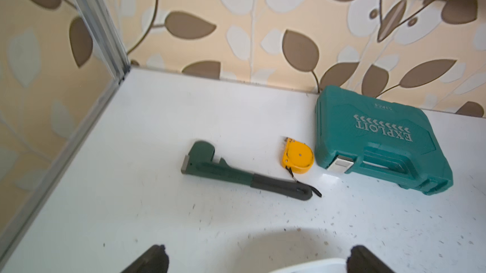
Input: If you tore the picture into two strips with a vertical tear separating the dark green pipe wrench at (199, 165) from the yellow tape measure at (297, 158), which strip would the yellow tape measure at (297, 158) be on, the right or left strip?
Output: right
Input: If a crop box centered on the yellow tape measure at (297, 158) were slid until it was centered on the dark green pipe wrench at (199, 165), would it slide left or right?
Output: left
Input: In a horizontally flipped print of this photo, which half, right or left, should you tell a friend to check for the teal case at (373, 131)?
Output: left
